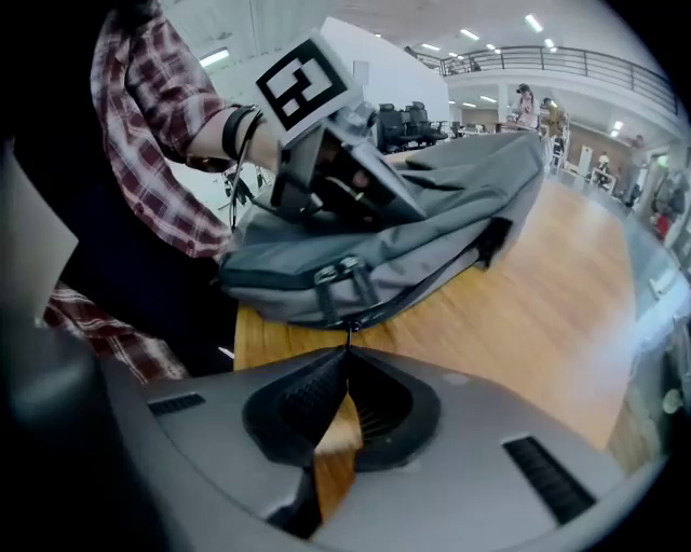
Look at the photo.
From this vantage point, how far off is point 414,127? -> roughly 2.532 m
